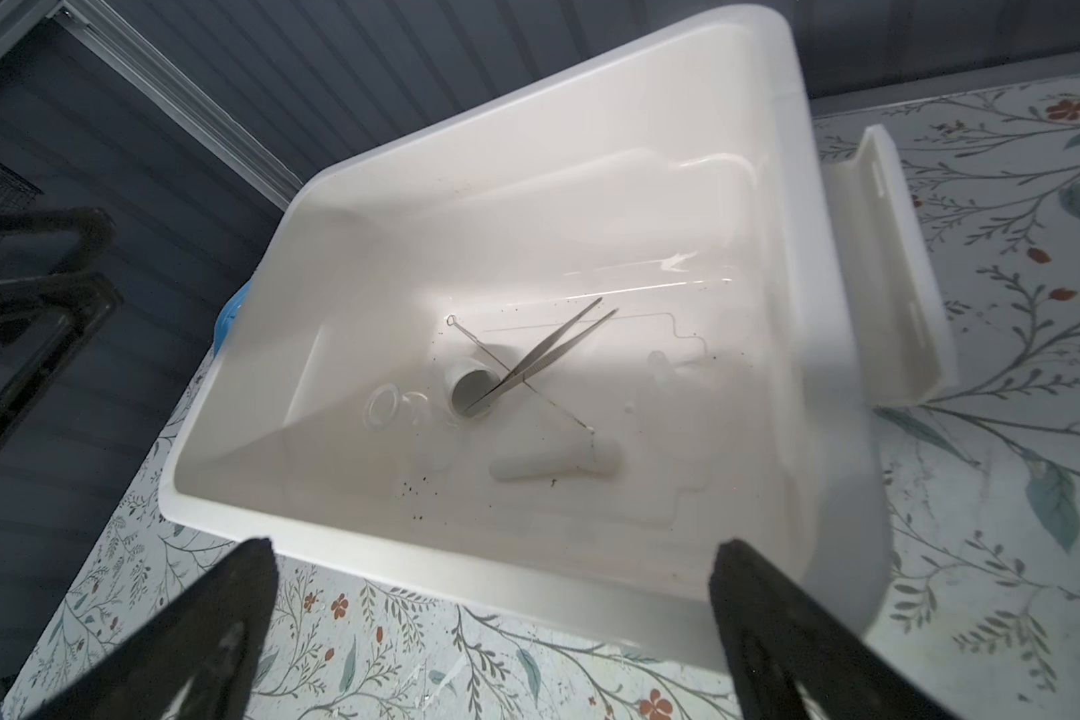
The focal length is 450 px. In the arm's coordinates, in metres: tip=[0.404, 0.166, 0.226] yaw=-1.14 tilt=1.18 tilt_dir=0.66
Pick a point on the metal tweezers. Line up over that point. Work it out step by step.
Metal tweezers: at (533, 364)
Spot straight below the gripper: (563, 590)
Offset right in the image ≈ -0.073 m
Offset up in the image ≈ 0.174 m
Image right, in the arm's axes = (cos(yaw), sin(yaw)) = (cos(-1.14), sin(-1.14)) = (0.418, -0.909)
Image up, in the arm's axes = (-sin(yaw), cos(yaw)) = (0.909, 0.418)
Move = offset right × image right + offset up × image up = -0.073 × (0.418, -0.909) + 0.174 × (0.909, 0.418) = (0.128, 0.139) m
Target = tip + move = (0.404, 0.166) + (0.128, 0.139) = (0.532, 0.305) m
Distance to move = √(0.128² + 0.139²) = 0.189 m
Lined up before moving (within 0.02 m)? 0.189 ≥ 0.02, so no
